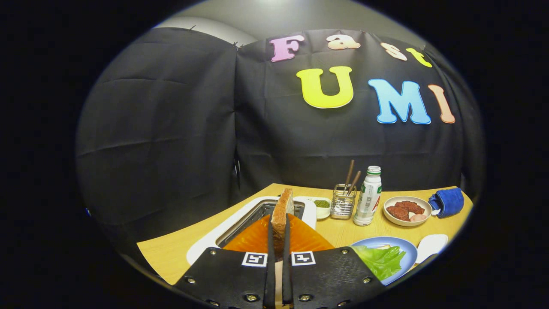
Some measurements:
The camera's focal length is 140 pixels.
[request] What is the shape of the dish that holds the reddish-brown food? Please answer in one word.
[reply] Round
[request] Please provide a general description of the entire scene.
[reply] A gripper with orange fingers is positioned before a wooden table bearing a tray, a bottle, leafy greens on a blue plate and a dish of reddish-brown food. Behind the table hangs a black cloth decorated with large colorful letters. The view is circular and surrounded by darkness, as is typical of a fisheye lens.
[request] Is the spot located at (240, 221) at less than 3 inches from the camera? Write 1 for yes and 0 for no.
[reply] 0
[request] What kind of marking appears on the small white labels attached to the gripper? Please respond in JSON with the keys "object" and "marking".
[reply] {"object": "small white labels on the gripper", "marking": "black square fiducial-style pattern"}
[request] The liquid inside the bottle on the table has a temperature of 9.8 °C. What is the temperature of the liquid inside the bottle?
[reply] The liquid inside the bottle has a temperature of 9.8 °C.
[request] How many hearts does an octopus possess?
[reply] Three hearts
